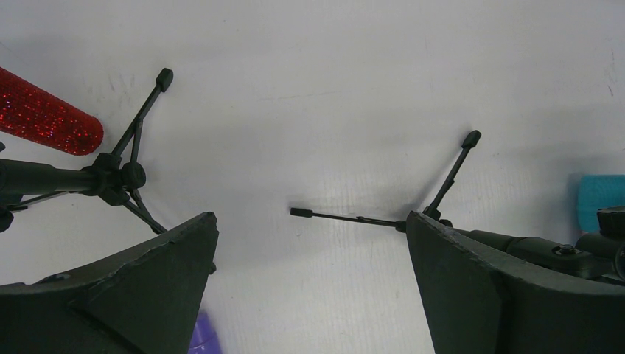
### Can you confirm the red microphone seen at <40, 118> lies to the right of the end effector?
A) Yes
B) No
B

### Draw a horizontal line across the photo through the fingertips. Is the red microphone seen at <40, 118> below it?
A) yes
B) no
B

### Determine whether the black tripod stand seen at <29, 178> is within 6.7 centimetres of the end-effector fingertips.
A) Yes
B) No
B

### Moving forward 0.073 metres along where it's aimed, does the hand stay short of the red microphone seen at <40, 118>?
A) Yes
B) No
A

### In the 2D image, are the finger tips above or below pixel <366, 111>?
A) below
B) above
A

